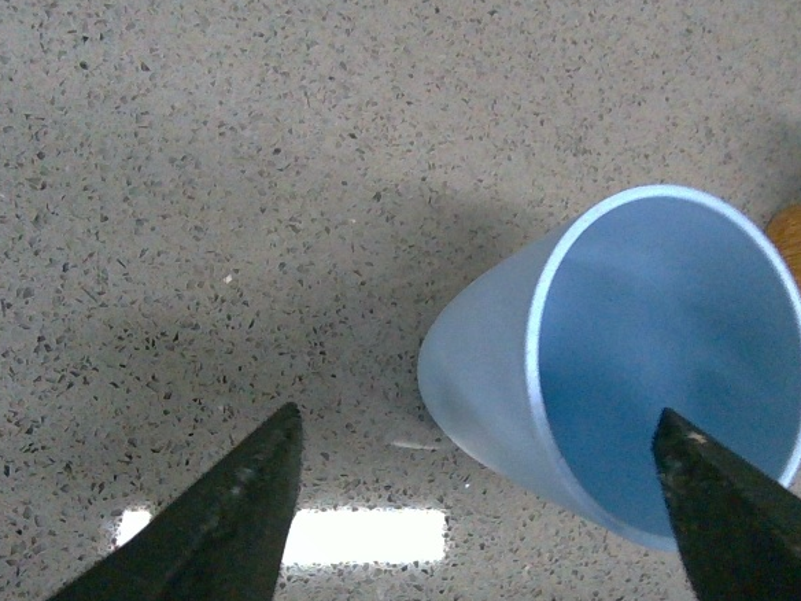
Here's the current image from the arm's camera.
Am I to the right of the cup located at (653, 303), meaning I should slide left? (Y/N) N
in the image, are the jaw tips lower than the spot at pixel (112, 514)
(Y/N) N
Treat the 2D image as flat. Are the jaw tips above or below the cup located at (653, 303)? below
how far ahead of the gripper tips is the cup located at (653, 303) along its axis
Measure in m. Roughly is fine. around 0.06 metres
